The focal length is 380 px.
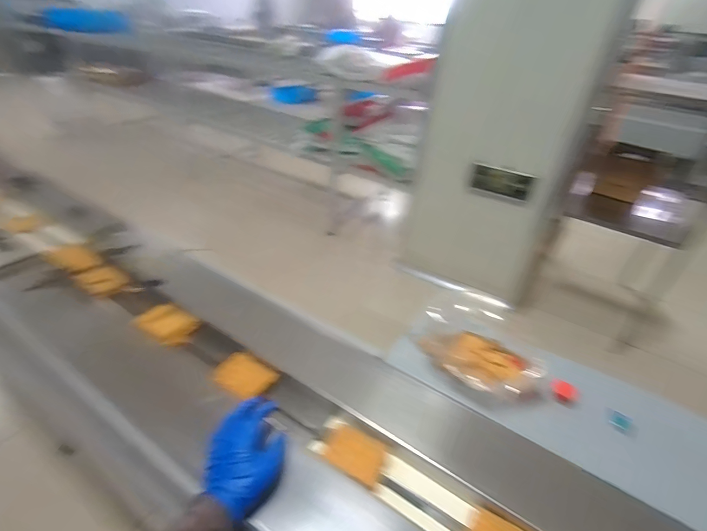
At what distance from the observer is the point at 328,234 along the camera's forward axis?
2607mm

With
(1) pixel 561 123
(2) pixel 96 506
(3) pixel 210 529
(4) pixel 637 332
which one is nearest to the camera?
(3) pixel 210 529

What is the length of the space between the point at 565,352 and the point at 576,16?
1.75 meters

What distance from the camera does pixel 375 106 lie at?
7.861ft

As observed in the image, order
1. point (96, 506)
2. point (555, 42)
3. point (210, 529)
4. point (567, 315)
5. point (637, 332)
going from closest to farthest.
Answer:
point (210, 529) < point (96, 506) < point (555, 42) < point (637, 332) < point (567, 315)

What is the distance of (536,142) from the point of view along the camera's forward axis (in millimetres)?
1673

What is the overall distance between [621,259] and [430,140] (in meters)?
1.41

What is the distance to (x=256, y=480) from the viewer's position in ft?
1.55

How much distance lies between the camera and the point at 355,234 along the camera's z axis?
2.73 metres

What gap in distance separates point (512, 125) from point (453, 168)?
365 millimetres

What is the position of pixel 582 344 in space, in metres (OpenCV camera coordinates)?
(1.319, 0.456, 2.167)

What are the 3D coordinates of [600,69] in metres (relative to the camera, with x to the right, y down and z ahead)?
(0.958, -0.761, 1.460)

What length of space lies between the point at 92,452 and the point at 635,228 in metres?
2.70

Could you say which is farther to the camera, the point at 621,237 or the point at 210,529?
the point at 621,237

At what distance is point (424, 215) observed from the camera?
2187 mm

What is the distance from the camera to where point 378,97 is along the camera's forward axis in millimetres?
2363

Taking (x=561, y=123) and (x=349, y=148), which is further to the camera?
(x=349, y=148)

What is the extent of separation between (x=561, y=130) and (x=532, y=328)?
50.24 inches

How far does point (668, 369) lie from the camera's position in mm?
1837

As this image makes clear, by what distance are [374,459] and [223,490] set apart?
22.4 cm

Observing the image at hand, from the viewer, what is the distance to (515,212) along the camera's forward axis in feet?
6.35

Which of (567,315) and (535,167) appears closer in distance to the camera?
(535,167)

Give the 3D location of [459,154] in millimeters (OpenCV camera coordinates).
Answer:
(545, -567, 1929)
